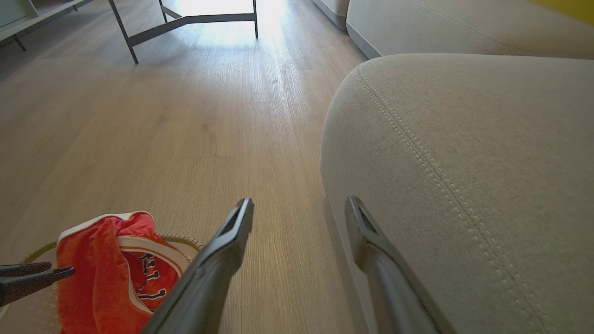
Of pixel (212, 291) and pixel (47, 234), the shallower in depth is pixel (212, 291).
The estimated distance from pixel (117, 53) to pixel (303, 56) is 101.6 cm.
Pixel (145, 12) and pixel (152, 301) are 224.8 cm apart.
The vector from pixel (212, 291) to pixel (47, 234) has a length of 71.2 cm.
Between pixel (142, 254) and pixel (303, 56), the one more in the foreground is pixel (142, 254).
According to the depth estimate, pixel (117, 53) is 123.0 cm from the camera.
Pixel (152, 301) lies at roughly 33.6 cm from the camera.
